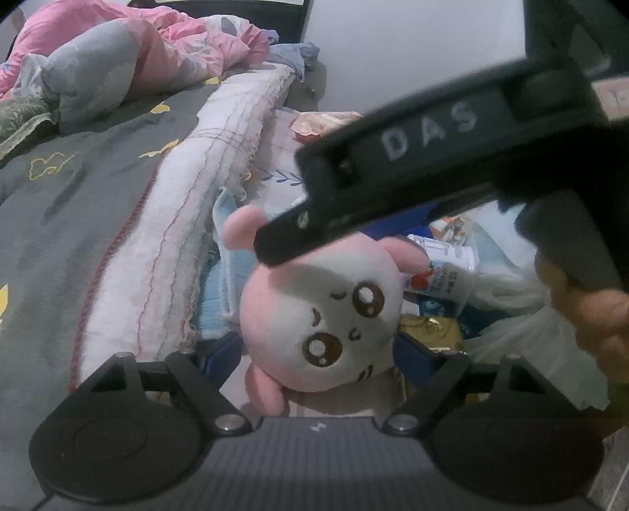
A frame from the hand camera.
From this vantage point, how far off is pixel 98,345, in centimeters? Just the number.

10.1

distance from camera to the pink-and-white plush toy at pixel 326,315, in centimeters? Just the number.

12.9

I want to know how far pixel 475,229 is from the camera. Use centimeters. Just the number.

26.4

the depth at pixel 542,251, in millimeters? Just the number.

94

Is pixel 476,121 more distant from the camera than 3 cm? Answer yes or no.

Yes

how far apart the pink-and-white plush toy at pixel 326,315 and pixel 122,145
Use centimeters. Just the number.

31.2

